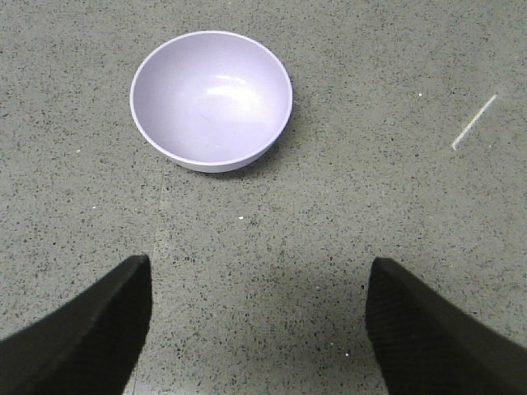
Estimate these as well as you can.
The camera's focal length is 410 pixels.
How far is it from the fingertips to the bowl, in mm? 296 mm
